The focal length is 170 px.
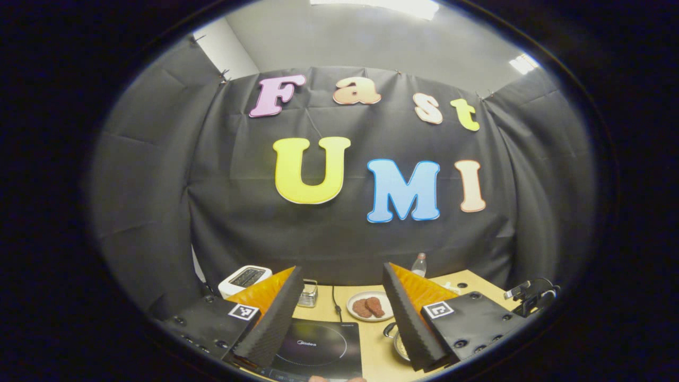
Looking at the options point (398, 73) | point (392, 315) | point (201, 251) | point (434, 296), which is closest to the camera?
point (434, 296)

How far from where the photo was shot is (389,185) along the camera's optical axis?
28.66 inches

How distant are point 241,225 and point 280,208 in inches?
9.05

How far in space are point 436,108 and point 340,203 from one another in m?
0.838

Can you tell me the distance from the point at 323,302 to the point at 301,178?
615 mm

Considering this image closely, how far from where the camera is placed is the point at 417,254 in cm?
73.3

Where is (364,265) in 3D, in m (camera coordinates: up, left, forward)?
(-0.389, -0.122, 0.742)

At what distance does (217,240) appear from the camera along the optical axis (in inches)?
27.09

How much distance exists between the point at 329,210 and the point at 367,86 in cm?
78.2

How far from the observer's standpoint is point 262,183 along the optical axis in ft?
2.308

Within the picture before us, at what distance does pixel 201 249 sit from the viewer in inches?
26.75

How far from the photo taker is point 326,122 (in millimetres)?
729

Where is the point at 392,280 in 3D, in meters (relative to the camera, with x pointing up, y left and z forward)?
(-0.075, -0.041, 0.109)

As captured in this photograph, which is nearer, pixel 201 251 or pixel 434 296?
pixel 434 296

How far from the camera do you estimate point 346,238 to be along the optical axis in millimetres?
732

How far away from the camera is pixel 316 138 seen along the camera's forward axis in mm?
726

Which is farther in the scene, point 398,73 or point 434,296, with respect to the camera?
point 398,73
